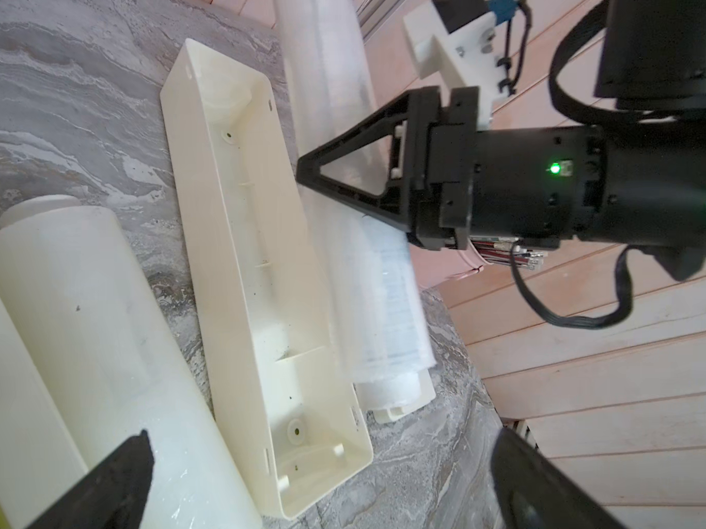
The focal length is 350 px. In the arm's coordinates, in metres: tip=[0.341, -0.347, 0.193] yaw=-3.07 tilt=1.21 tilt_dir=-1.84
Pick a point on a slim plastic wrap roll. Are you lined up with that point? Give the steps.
Slim plastic wrap roll: at (62, 266)
Going straight down, the gripper lands at: (123, 482)
Offset right in the picture ≈ -0.072 m
Offset up in the picture ≈ 0.075 m
Picture right, in the arm's axes = (cos(yaw), sin(yaw)) = (cos(-3.07), sin(-3.07)) = (-0.997, -0.072)
Picture up, in the arm's axes = (-sin(yaw), cos(yaw)) = (0.072, -0.997)
Move = offset right · picture right + offset up · picture up = -0.072 · (-0.997, -0.072) + 0.075 · (0.072, -0.997) = (0.077, -0.070) m
Target = tip + move = (0.341, -0.347) + (0.077, -0.070) = (0.418, -0.417) m
Distance to move = √(0.077² + (-0.070)²) = 0.104 m
Lined up (within 0.02 m)? 0.104 ≥ 0.02, so no
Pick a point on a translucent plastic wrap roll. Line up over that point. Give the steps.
Translucent plastic wrap roll: at (382, 337)
Going straight down, the gripper lands at: (123, 482)
Offset right in the picture ≈ 0.074 m
Offset up in the picture ≈ 0.059 m
Picture right, in the arm's axes = (cos(yaw), sin(yaw)) = (cos(-3.07), sin(-3.07)) = (-0.997, -0.072)
Picture up, in the arm's axes = (-sin(yaw), cos(yaw)) = (0.072, -0.997)
Move = offset right · picture right + offset up · picture up = 0.074 · (-0.997, -0.072) + 0.059 · (0.072, -0.997) = (-0.070, -0.064) m
Target = tip + move = (0.341, -0.347) + (-0.070, -0.064) = (0.271, -0.411) m
Distance to move = √((-0.070)² + (-0.064)²) = 0.095 m
Lined up to begin with (within 0.02 m)? 0.095 ≥ 0.02, so no
